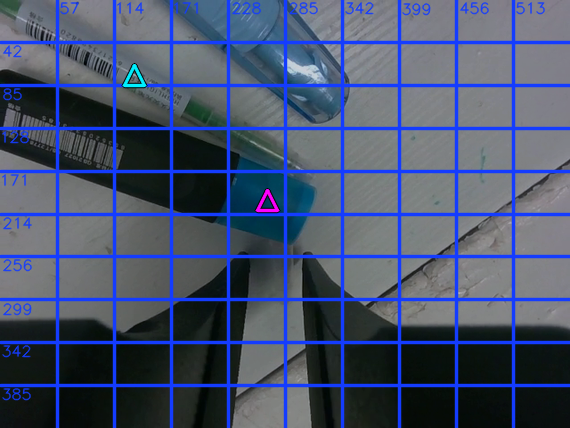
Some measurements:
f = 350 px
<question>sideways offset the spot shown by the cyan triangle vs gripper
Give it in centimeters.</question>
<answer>left 4.0</answer>
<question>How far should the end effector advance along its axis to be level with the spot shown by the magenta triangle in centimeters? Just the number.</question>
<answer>0.7</answer>
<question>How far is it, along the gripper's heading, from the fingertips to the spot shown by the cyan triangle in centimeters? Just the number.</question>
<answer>2.4</answer>
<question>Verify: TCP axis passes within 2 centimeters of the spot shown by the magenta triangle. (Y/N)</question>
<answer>N</answer>
